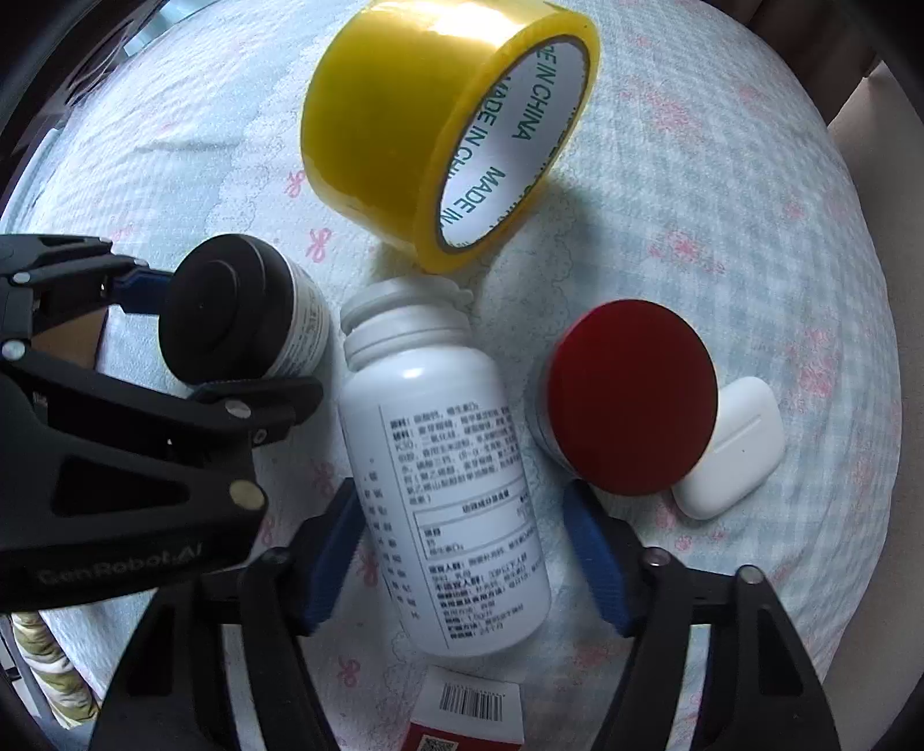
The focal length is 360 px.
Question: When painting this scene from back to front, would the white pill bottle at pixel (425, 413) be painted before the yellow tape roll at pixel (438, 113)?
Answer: Yes.

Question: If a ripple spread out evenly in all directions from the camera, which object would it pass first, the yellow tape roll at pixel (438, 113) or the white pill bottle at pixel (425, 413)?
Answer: The yellow tape roll.

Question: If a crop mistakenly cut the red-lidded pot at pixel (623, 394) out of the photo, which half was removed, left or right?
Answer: Right.

